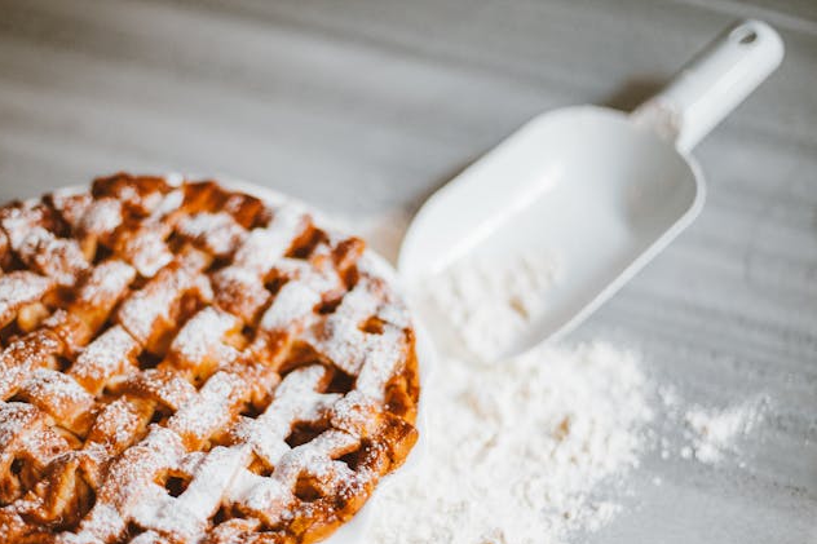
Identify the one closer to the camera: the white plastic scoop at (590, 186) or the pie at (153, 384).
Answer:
The pie is closer to the camera.
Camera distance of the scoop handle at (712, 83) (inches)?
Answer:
Looks like 35.1 inches.
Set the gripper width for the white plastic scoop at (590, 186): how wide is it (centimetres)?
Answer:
I'd put it at 10.5 centimetres.
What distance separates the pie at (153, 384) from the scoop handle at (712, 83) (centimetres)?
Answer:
About 40.7 centimetres, straight-line.
